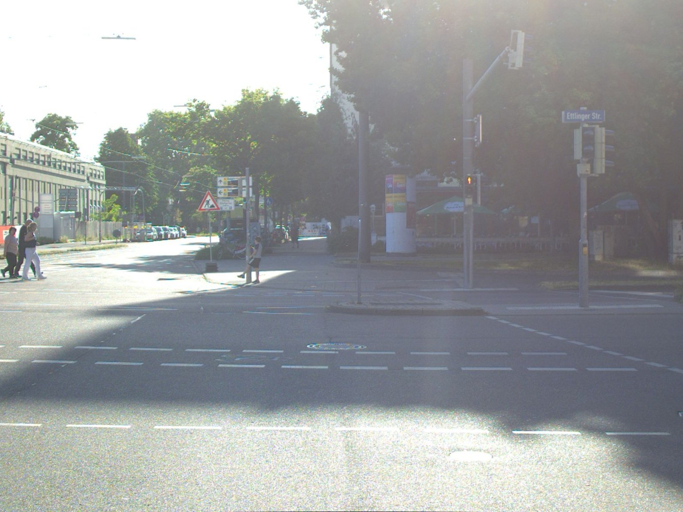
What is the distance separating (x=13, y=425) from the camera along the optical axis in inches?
453

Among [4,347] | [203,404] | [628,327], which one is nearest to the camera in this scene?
[203,404]

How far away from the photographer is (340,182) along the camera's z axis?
72.8 m

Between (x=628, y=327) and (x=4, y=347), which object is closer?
(x=4, y=347)

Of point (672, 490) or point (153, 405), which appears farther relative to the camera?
point (153, 405)

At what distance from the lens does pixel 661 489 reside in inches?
360

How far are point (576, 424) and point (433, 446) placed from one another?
187cm

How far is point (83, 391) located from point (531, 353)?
6.60 metres

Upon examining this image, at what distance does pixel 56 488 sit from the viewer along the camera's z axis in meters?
8.77

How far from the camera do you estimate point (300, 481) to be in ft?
30.1

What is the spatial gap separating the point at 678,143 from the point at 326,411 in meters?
35.8

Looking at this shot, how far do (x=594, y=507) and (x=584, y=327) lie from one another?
1369 cm

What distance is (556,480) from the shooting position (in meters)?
9.41

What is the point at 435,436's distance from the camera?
11280 millimetres

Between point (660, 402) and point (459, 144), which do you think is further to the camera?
point (459, 144)

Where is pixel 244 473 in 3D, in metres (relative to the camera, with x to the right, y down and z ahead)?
(-0.63, 1.41, 9.55)

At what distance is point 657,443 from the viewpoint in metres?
11.2

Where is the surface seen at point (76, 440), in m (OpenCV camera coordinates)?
(-1.94, 1.35, 10.71)

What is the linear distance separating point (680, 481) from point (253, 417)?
156 inches

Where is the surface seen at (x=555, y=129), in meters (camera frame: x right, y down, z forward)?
(6.47, -3.78, 44.12)

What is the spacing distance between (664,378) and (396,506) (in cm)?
790

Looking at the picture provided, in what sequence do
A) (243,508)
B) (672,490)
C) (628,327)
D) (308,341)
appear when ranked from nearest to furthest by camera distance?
(243,508) → (672,490) → (308,341) → (628,327)

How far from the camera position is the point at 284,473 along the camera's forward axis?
949cm
